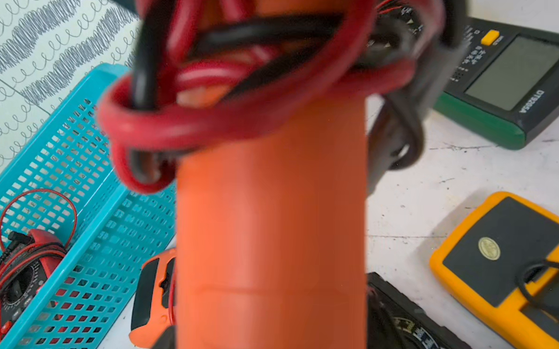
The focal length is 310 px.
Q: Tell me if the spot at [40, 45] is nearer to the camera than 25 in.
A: Yes
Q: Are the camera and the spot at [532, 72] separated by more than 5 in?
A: Yes
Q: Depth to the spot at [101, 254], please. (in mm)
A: The camera is 278 mm from the spot at [101, 254].
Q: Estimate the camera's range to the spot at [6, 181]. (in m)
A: Maybe 0.399 m.
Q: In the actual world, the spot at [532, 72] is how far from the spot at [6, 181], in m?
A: About 0.568 m apart.
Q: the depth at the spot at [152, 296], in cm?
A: 26.7 cm or so.
